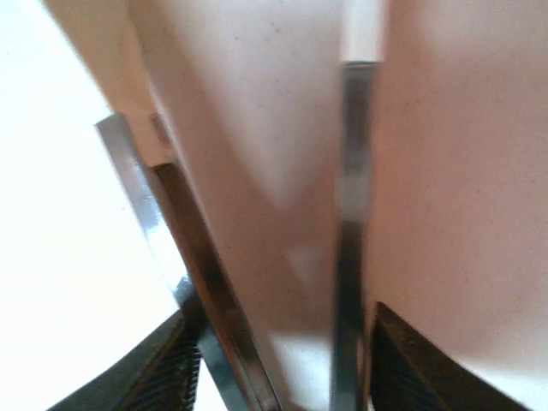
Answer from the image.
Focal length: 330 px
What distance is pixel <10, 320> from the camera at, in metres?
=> 0.10 metres.
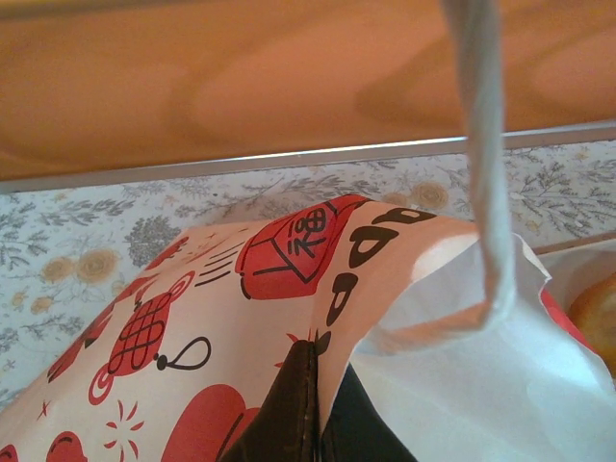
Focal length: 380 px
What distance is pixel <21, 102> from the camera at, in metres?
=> 0.40 metres.
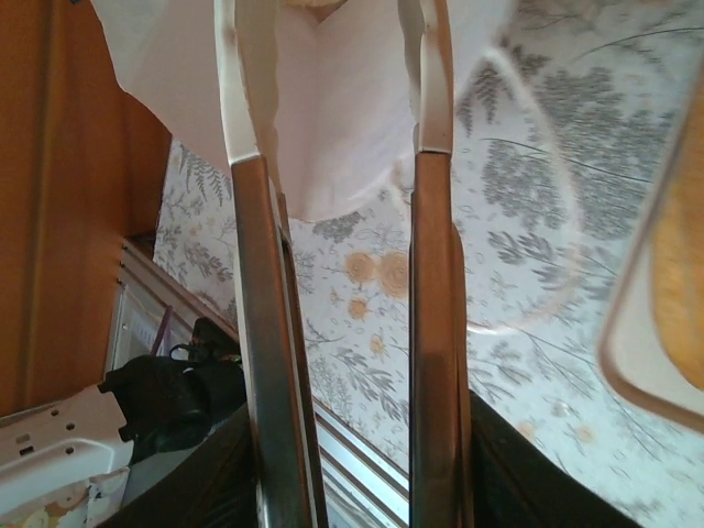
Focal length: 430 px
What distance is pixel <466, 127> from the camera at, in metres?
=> 0.32 metres.
